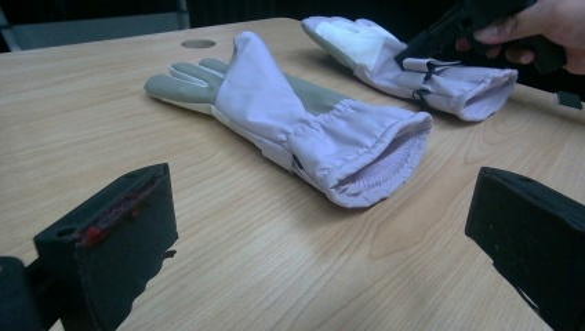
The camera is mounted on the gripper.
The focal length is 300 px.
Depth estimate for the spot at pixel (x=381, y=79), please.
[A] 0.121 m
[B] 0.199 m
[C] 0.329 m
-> [C] 0.329 m
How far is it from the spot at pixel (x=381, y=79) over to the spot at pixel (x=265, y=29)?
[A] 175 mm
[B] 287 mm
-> [B] 287 mm
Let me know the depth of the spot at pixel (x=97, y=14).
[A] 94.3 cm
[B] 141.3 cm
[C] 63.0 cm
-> [B] 141.3 cm
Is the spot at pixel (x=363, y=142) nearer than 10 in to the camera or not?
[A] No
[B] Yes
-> [B] Yes
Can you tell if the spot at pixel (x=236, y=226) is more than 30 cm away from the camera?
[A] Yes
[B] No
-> [B] No
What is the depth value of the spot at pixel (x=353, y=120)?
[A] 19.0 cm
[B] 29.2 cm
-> [A] 19.0 cm
